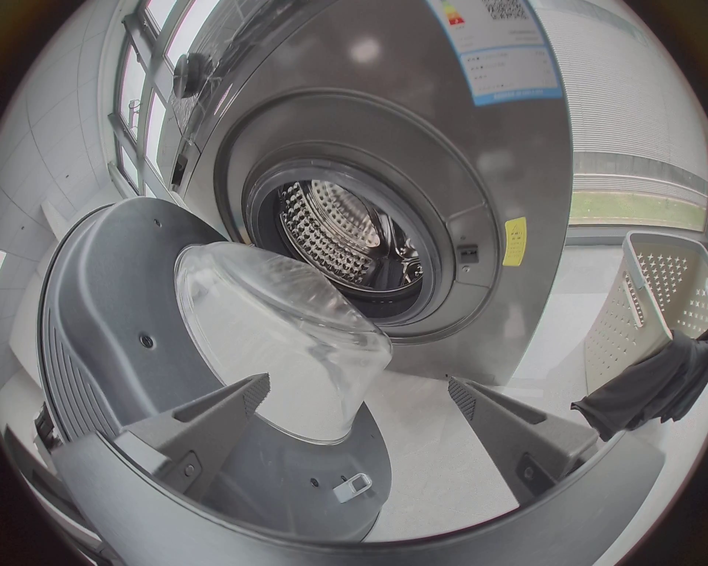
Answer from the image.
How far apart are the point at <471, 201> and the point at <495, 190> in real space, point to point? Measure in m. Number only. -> 0.022
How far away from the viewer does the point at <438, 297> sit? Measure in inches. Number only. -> 9.8
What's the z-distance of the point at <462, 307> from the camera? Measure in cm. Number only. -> 24.3
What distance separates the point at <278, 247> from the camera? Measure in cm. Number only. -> 37.1
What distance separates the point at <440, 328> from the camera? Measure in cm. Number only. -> 30.3
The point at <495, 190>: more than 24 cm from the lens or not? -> no
